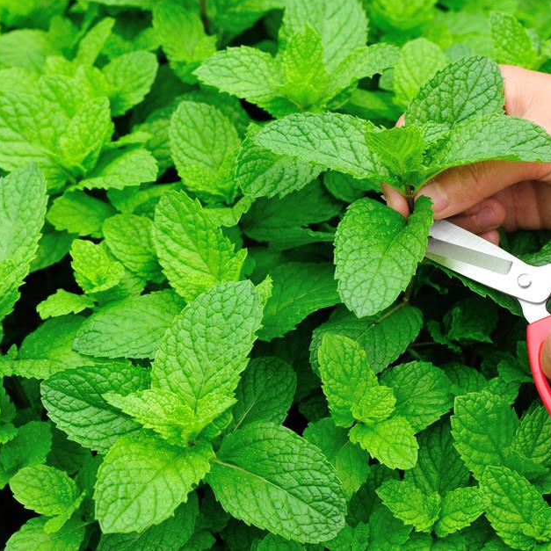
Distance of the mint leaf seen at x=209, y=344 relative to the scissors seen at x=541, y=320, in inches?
5.6 in
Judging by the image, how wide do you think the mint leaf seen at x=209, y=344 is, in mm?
35 mm
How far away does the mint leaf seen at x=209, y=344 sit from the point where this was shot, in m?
0.504 m
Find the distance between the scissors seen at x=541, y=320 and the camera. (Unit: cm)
52.8 cm
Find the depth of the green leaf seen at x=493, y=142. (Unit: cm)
50.3 cm
